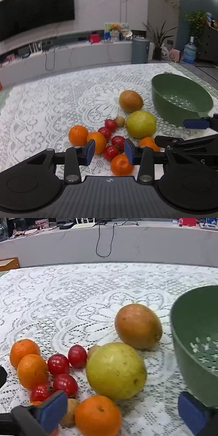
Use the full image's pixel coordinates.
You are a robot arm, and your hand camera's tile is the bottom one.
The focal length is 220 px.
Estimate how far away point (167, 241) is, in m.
1.555
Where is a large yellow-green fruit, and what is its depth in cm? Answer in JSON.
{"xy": [116, 370], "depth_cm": 21.6}
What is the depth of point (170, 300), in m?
0.418
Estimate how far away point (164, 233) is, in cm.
151.9
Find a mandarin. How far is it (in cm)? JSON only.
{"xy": [98, 417], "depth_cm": 19.6}
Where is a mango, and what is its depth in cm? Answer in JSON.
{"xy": [137, 326], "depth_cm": 28.3}
